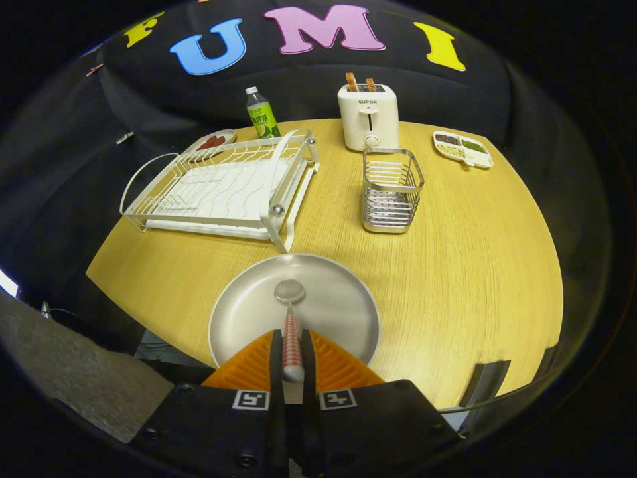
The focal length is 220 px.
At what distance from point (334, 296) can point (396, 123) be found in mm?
395

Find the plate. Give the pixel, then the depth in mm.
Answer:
(328,312), 223 mm

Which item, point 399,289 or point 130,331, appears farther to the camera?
point 130,331

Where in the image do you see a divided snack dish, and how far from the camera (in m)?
(462,149), 0.385 m

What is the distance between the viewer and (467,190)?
0.320 meters

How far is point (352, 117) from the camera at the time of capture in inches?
14.37

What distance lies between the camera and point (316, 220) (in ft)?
1.073

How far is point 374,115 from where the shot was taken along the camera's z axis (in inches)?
13.56

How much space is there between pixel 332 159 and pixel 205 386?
46.5 centimetres

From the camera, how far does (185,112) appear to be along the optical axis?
0.657 metres

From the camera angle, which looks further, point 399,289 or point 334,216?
point 334,216

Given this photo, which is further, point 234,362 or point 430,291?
point 430,291

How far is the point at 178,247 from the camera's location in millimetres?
347

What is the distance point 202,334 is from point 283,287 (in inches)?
5.48

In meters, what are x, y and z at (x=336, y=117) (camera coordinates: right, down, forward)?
(0.078, -0.494, 0.657)

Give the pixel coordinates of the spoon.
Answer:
(290, 318)

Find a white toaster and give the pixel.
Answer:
(368, 116)

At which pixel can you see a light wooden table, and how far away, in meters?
[474, 265], 0.227 meters

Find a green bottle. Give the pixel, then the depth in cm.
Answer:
(262, 114), 44.0 cm

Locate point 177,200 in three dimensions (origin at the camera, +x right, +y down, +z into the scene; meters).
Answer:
(-0.334, -0.110, 0.435)

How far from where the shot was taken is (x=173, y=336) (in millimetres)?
233

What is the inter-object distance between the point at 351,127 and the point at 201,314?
18.38 inches

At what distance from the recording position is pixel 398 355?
0.179 metres
